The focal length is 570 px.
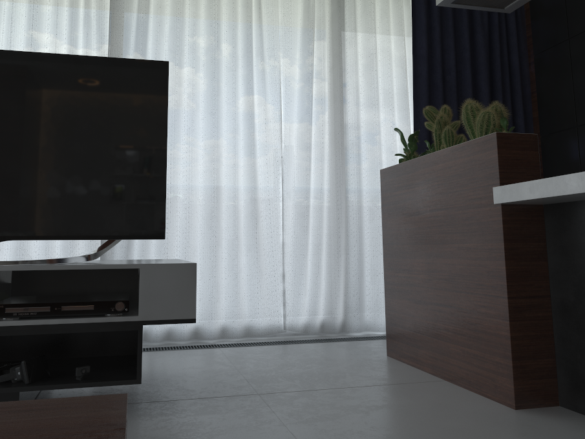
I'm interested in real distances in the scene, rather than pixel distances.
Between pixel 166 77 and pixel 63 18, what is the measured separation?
1667 mm

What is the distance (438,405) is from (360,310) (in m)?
1.66

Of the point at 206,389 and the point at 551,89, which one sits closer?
the point at 206,389

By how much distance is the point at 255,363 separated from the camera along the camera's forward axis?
285 centimetres

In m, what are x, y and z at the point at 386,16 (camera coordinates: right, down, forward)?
(0.67, -1.43, 3.94)

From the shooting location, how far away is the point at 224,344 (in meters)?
3.40

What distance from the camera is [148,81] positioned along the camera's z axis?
2183 millimetres

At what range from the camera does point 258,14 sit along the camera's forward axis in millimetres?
3667

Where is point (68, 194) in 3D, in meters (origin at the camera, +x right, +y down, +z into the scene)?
(-0.83, -0.09, 2.09)

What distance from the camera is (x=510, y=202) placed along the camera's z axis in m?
1.98

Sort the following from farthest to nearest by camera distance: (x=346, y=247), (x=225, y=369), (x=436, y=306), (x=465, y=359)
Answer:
1. (x=346, y=247)
2. (x=225, y=369)
3. (x=436, y=306)
4. (x=465, y=359)

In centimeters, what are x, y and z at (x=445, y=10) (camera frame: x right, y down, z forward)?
(111, -151, 402)

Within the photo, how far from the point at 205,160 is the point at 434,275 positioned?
168cm

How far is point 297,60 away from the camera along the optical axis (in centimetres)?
379

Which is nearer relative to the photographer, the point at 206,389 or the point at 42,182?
the point at 42,182

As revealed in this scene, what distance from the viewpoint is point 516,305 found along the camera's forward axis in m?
2.06

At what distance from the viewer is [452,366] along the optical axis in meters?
2.42

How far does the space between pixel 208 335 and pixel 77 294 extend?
1.28m

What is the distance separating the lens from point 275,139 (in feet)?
12.1

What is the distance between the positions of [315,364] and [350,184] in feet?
4.56

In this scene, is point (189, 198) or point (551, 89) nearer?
point (189, 198)

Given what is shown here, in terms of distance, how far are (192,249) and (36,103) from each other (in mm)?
1601

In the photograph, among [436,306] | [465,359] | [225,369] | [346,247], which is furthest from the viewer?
[346,247]
